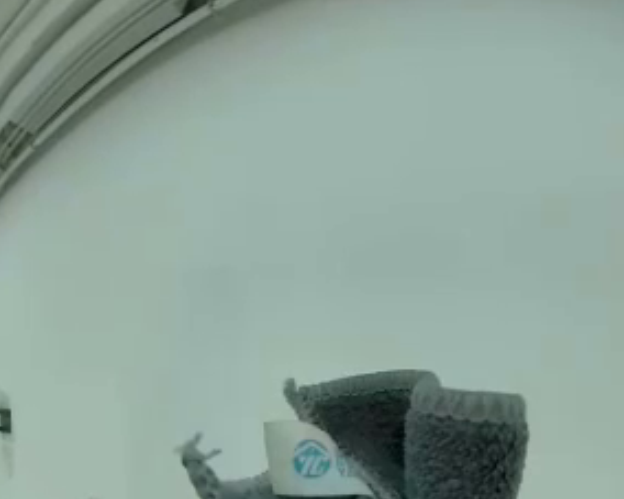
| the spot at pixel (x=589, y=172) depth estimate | 50.9 cm |
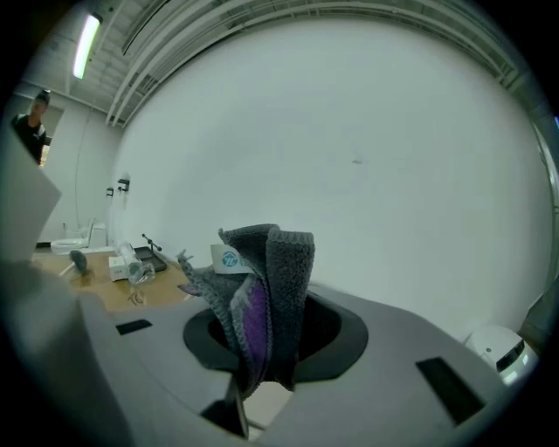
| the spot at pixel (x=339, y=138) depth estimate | 31.0 cm |
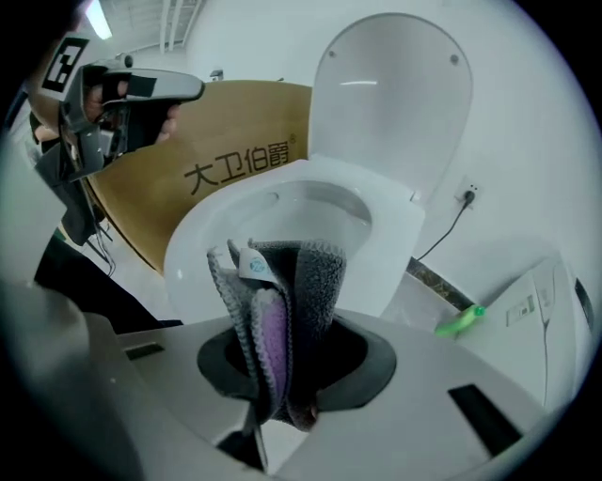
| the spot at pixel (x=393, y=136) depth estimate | 21.9 cm |
